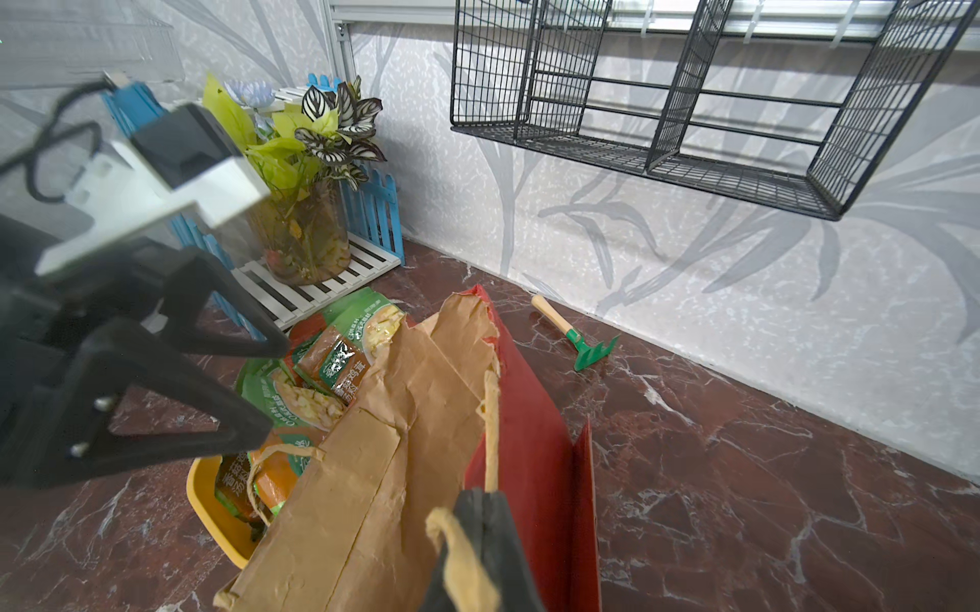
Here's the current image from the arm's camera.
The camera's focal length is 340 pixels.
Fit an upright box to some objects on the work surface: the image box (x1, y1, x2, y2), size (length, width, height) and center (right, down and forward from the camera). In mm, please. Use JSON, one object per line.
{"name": "green hand rake", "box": [531, 294, 620, 371], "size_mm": [131, 72, 23], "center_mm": [132, 33, 556]}

